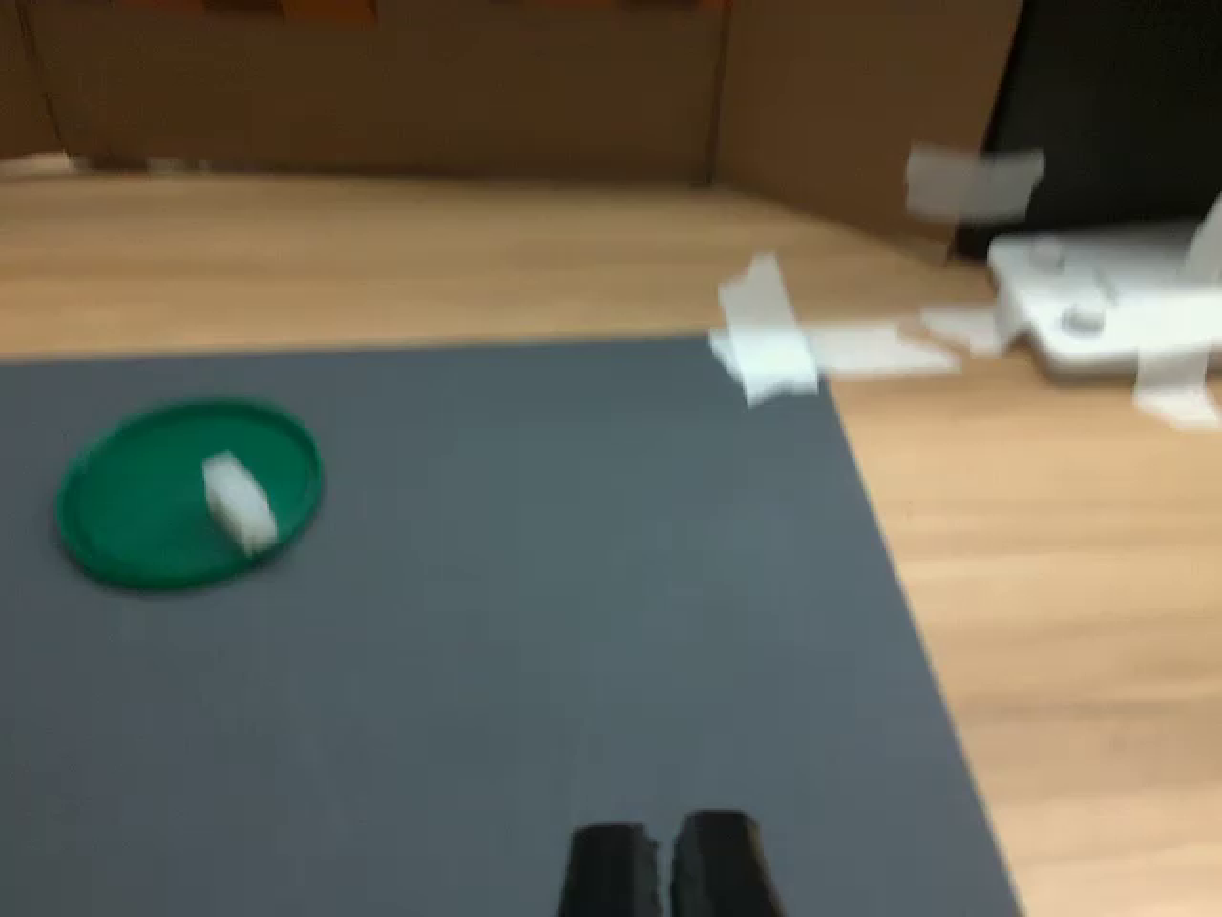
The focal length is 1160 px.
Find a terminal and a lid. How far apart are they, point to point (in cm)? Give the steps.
Terminal: at (239, 501), depth ≈ 38.1 cm
Lid: at (155, 497), depth ≈ 40.4 cm
Difference across the image ≈ 3.6 cm
Depth difference = 40.4 − 38.1 = 2.3 cm
Total distance = √(difference across the image² + depth difference²) = √(3.6² + 2.3²) = 4.3 cm
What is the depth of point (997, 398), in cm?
46.4
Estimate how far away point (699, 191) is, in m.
0.567
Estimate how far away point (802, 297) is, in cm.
50.8
